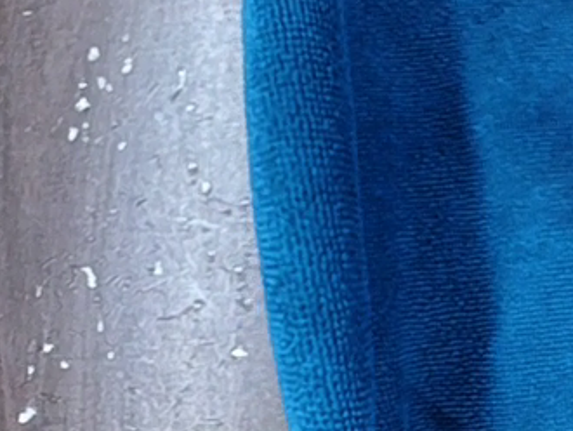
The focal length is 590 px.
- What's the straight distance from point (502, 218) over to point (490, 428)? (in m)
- about 0.043 m
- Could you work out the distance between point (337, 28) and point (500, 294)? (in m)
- about 0.060 m
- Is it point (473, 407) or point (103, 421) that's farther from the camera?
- point (103, 421)
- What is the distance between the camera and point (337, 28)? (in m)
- about 0.100 m
